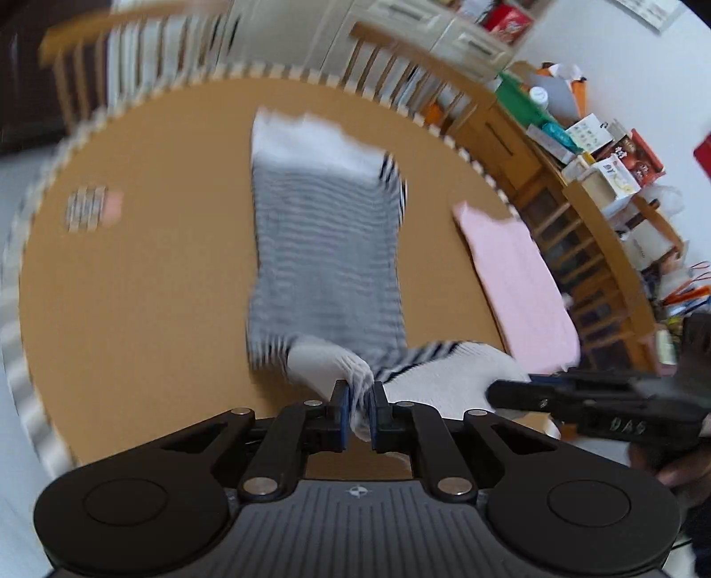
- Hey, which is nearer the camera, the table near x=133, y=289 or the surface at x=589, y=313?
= table near x=133, y=289
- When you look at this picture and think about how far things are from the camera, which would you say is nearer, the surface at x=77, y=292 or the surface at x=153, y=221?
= surface at x=77, y=292
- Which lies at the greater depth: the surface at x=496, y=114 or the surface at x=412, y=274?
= surface at x=496, y=114
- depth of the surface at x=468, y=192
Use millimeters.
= 603
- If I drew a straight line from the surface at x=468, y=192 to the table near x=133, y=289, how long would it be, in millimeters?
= 589
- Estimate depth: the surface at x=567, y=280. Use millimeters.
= 812
